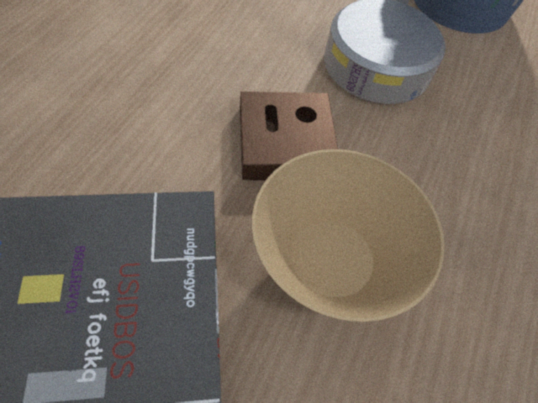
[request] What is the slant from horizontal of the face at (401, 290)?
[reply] 59°
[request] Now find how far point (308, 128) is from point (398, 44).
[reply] 9.5cm
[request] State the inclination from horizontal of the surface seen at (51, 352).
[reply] 0°
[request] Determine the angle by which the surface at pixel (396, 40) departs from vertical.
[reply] 90°
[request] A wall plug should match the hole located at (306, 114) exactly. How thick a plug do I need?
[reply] 1.5cm
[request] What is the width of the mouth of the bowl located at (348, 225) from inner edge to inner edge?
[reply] 9.2cm
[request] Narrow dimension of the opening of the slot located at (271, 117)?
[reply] 0.8cm
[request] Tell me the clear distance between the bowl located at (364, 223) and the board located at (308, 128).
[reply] 2.2cm
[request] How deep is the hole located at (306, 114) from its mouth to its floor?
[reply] 1.1cm
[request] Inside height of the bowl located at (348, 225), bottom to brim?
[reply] 3.8cm
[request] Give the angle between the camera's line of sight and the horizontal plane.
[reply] 58°
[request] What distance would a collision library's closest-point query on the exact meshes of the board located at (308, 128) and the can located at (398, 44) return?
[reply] 2.4cm
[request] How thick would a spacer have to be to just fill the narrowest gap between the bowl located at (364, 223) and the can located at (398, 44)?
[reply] 8.8cm
